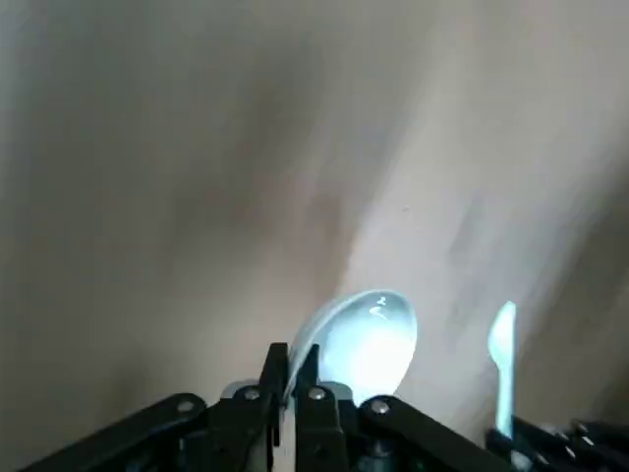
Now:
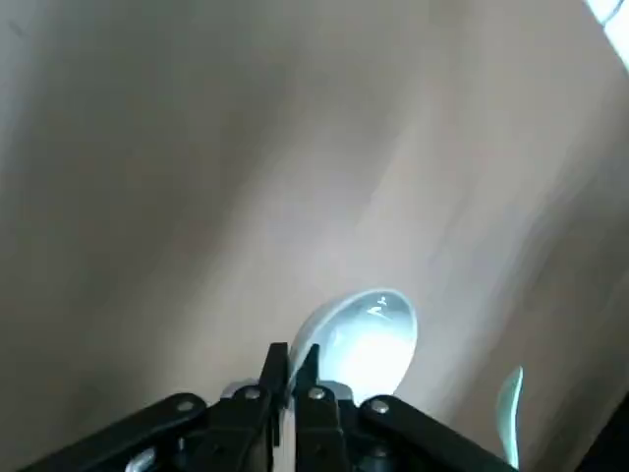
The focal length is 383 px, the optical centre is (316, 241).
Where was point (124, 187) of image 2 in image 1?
[133, 161]
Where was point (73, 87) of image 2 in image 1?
[63, 45]
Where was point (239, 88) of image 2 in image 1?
[253, 38]
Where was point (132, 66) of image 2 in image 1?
[128, 17]
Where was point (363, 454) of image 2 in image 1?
on the gripper
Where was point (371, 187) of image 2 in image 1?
[407, 147]
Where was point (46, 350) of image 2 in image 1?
[67, 346]
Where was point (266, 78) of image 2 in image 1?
[283, 24]
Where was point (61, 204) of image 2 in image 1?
[65, 184]
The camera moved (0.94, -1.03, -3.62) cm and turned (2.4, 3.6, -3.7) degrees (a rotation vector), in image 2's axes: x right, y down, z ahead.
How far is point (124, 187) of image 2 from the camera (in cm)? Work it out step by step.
Same point in image 1: (133, 161)
Lens distortion: small
Corrected for the turn = (133, 161) rotated by (-2.4, -3.6, 3.7) degrees = (109, 163)
Disparity in y = 163 - 187 = -24 px
Pixels from centre = 163 - 241 = -78 px
Depth = (focal length × move down - pixels from centre × move ahead) / disparity = (383 × (-1.03) - (-78) × (-3.62)) / (-24) = (-394.49 - 282.36) / (-24) = -676.85 / (-24) = 28.2 cm
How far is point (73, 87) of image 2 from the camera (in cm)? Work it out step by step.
Same point in image 1: (63, 45)
Lens distortion: small
Corrected for the turn = (63, 45) rotated by (-2.4, -3.6, 3.7) degrees = (46, 40)
Disparity in y = 40 - 87 = -47 px
Pixels from centre = 40 - 241 = -201 px
Depth = (focal length × move down - pixels from centre × move ahead) / disparity = (383 × (-1.03) - (-201) × (-3.62)) / (-47) = (-394.49 - 727.62) / (-47) = -1122.11 / (-47) = 23.9 cm
